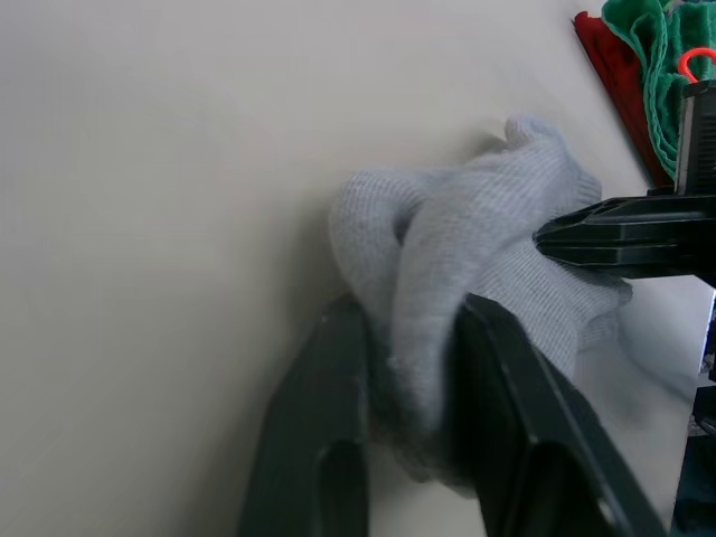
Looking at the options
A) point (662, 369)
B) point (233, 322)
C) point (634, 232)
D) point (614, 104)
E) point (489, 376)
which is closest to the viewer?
point (489, 376)

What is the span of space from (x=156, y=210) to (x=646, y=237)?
15.4cm

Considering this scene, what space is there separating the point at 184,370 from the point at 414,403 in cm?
4.1

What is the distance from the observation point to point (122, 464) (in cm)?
7.0

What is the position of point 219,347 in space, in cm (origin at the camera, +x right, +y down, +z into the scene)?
(-2.6, 1.5, 8.3)

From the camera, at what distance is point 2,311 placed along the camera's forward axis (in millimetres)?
67

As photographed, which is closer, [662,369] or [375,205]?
[375,205]

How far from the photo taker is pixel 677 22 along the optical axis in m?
0.344

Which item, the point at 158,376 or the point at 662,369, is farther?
the point at 662,369

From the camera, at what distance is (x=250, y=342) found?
0.087m

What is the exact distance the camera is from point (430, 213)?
8.9 cm

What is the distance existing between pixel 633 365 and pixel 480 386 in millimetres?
170

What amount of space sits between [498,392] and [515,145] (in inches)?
4.33

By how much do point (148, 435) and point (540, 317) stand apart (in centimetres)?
10.5

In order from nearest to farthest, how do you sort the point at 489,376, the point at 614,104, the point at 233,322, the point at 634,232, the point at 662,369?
the point at 489,376 → the point at 233,322 → the point at 634,232 → the point at 662,369 → the point at 614,104

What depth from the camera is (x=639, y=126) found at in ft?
1.084

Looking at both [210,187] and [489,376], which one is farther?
[210,187]

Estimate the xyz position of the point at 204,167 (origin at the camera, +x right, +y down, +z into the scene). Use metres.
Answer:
(-0.033, -0.022, 0.095)

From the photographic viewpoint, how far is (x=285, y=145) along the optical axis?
0.354 ft

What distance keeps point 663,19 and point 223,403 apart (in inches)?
16.29

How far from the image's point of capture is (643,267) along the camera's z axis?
0.154m

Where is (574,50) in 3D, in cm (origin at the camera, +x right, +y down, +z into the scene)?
(15.3, -15.3, 30.6)

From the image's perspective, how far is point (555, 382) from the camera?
0.208 feet
